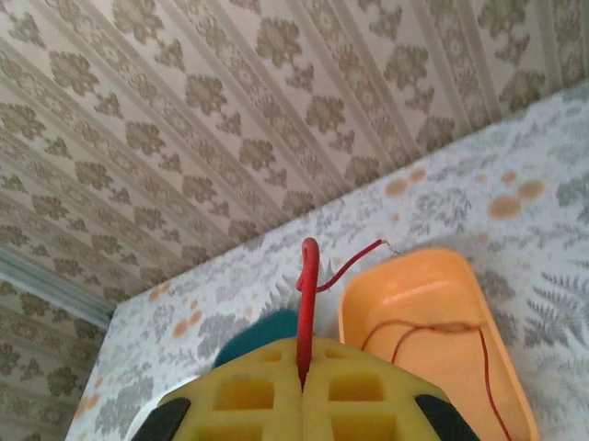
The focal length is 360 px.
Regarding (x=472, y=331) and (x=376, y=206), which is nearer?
(x=472, y=331)

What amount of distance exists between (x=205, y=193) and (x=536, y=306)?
0.558m

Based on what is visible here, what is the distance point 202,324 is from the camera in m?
0.688

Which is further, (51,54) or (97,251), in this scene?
(97,251)

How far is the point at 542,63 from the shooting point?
536 mm

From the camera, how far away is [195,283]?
78.5 centimetres

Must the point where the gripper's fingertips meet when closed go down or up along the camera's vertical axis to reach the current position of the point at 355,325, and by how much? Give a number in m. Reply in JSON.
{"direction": "down", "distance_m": 0.099}

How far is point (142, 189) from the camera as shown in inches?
27.25

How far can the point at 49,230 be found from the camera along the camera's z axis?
0.763 meters

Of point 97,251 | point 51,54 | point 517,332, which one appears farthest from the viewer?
point 97,251

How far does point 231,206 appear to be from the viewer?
0.723 m

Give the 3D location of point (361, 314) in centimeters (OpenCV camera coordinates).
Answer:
(8.4, 12.5, 47.4)

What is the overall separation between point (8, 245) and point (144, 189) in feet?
1.252

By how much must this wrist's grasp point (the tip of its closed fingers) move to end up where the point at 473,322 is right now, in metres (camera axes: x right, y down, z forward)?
(0.201, 0.082, 0.316)

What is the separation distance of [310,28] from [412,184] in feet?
0.955

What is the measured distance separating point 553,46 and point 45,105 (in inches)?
30.80

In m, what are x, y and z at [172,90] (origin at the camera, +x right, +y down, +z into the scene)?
(-0.194, -0.203, 0.558)

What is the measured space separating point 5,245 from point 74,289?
0.597ft

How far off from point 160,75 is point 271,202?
30.0 cm

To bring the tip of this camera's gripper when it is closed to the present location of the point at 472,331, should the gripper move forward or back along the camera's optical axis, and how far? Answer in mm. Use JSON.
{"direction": "forward", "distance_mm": 312}

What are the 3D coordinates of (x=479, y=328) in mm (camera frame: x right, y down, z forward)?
(205, 122, 402)

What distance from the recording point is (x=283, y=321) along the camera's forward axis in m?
0.511

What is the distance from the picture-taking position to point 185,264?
84.4cm

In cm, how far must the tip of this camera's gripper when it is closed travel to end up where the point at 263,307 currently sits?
54.6

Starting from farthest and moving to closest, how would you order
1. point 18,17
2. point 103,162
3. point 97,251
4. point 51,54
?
point 97,251, point 103,162, point 51,54, point 18,17

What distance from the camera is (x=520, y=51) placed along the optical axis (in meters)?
0.523
